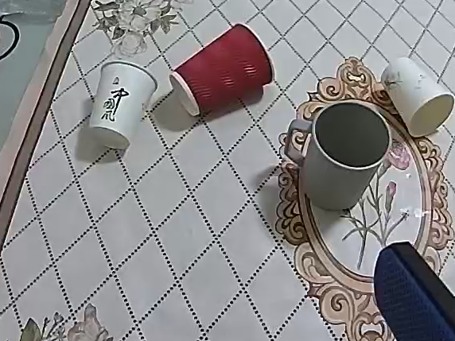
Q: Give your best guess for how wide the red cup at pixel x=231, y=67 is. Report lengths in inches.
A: 2.9 in
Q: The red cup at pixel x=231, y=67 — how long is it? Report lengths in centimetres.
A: 11.8 cm
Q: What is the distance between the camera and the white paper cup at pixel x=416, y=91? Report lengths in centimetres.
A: 55.0 cm
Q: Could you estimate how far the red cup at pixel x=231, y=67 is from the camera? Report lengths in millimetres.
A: 584 mm
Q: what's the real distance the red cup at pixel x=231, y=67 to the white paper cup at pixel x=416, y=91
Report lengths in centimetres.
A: 23.5 cm
